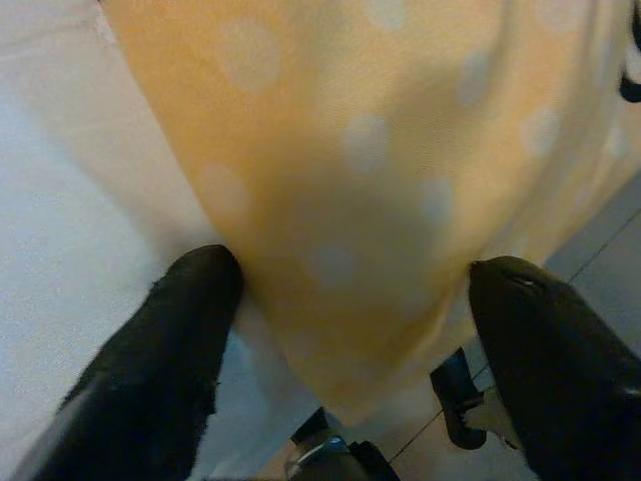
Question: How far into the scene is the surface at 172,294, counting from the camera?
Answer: Roughly 7.3 centimetres from the viewpoint.

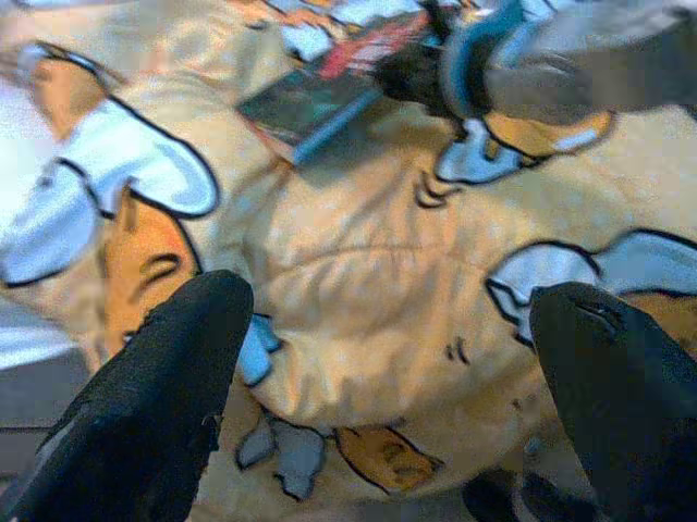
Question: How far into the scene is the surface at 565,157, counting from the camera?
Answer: Roughly 40.9 centimetres from the viewpoint.

